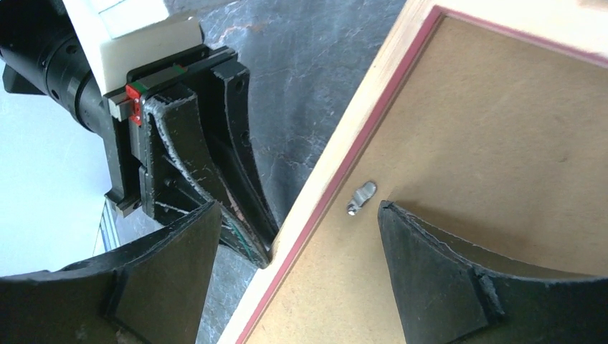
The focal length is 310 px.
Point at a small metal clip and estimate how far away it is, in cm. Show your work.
Location: (363, 193)
Opposite edges: (347, 212), (373, 183)
Size in pixels = √((373 - 347)² + (212 - 183)²) = 39 px
Real size ≈ 2.2 cm
Distance from the camera = focal length · real size / size in pixels = 310 · 2.2 / 39 = 17.5 cm
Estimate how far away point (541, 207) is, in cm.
10.9
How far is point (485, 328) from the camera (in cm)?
6.4
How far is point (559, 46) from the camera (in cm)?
10.6
